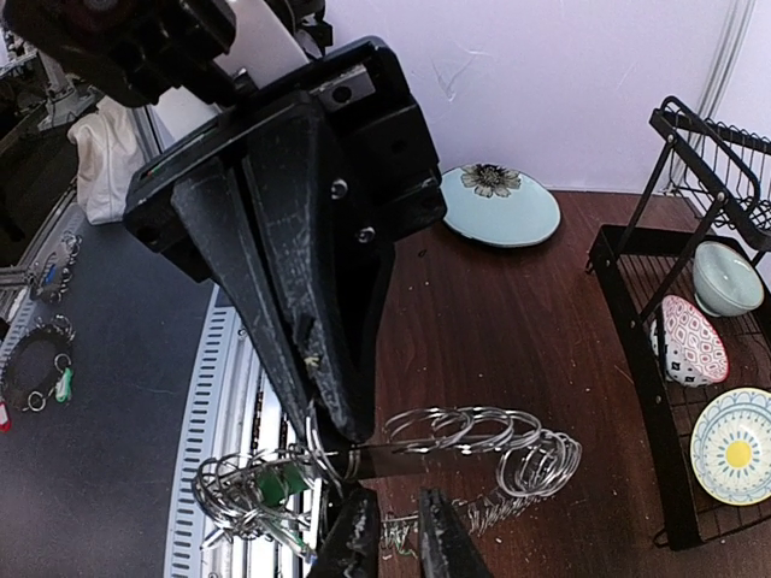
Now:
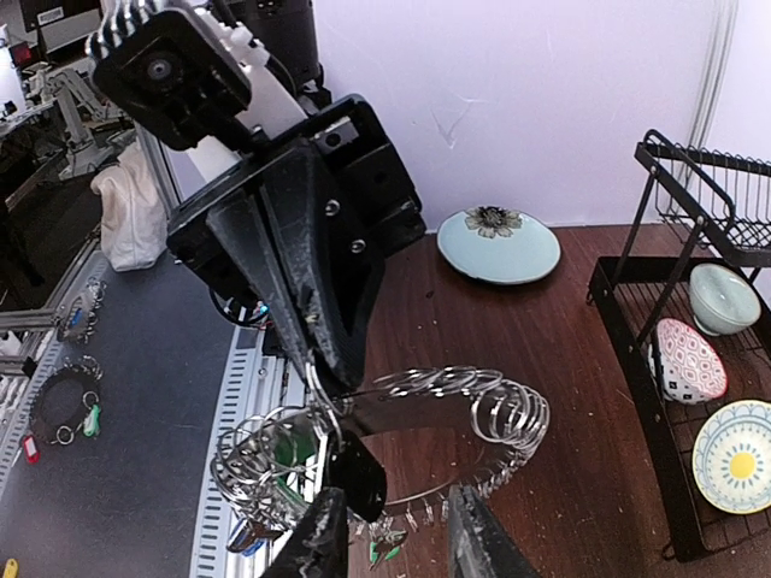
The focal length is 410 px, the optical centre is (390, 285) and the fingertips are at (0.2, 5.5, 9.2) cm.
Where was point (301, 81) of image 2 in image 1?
[301, 14]
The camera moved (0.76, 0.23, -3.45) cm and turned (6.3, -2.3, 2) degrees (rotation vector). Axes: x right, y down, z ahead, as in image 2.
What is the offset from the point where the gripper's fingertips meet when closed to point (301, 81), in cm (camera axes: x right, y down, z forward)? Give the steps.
In image 1: (301, 14)
Lens distortion: too large to triangulate
Estimated depth ≈ 19.3 cm
Right of the camera ≈ -4.7 cm
Down from the camera ≈ -10.7 cm
Offset = (right, down, depth) − fingertips = (-4.7, -10.7, 19.3) − (0.2, 5.5, 9.2) = (-4.9, -16.2, 10.1) cm
If I closed now, would that point be between the fingertips? no
